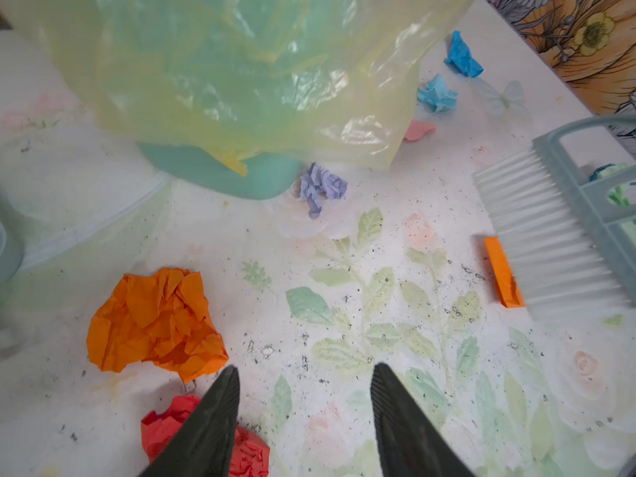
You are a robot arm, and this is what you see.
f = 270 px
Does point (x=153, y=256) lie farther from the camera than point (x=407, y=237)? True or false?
False.
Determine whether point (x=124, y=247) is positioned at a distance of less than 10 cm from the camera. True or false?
False.
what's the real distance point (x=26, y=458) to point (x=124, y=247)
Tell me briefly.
Straight line: 15.8 cm.
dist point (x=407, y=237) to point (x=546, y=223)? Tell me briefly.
16.8 cm
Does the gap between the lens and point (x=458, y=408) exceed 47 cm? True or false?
False.
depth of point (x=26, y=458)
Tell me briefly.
Approximately 19.3 cm.
